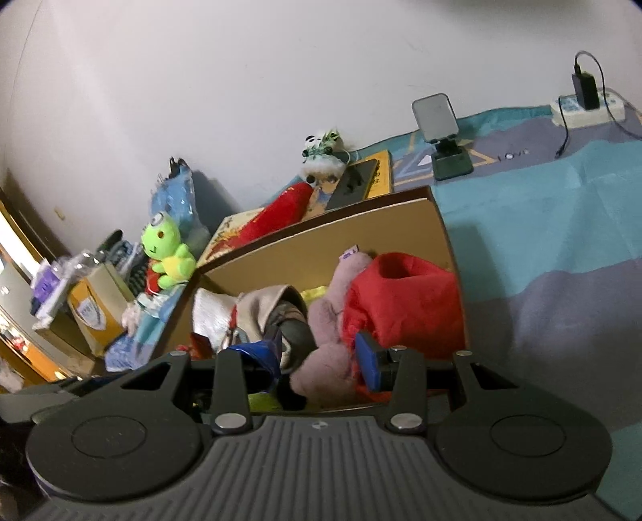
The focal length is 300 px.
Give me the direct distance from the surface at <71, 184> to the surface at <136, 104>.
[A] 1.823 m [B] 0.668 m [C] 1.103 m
[B] 0.668 m

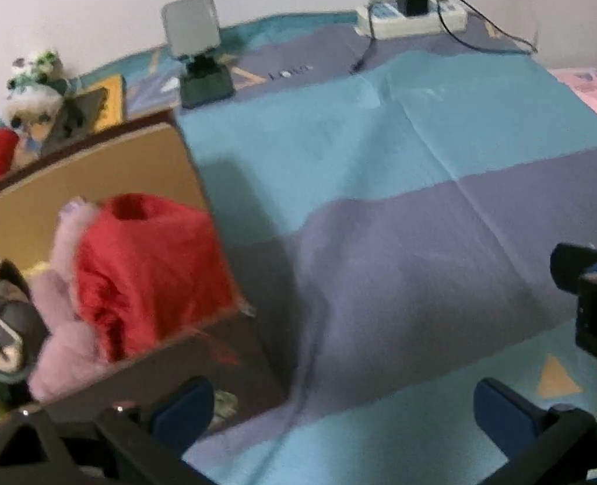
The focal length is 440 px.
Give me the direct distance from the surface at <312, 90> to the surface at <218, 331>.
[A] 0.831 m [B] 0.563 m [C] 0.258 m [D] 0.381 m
[D] 0.381 m

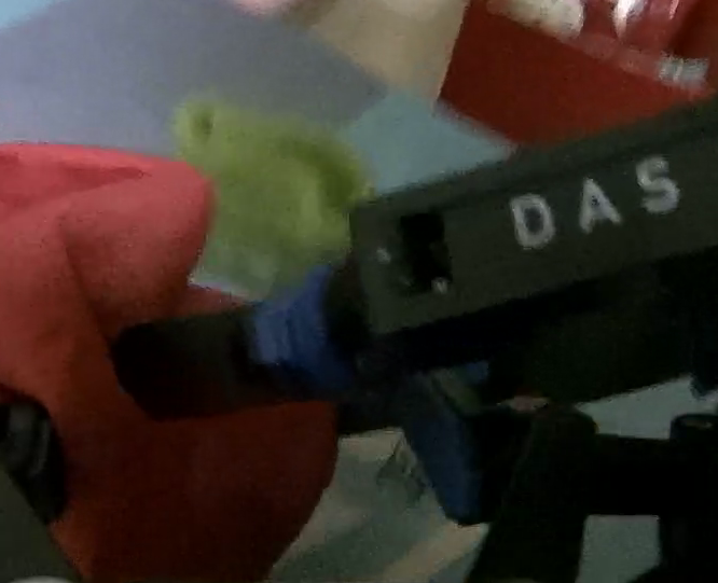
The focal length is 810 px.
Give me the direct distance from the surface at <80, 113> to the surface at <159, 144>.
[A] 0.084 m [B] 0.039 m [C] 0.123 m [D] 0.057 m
[B] 0.039 m

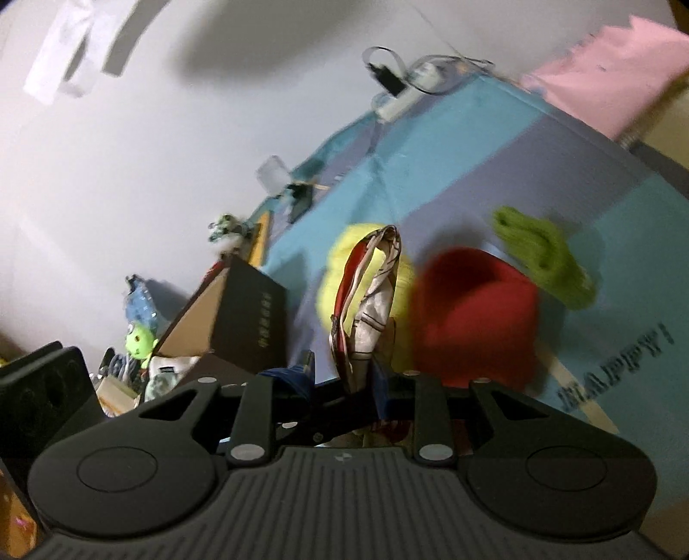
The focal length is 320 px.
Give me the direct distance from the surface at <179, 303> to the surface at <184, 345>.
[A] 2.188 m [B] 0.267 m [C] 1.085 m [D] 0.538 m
[D] 0.538 m

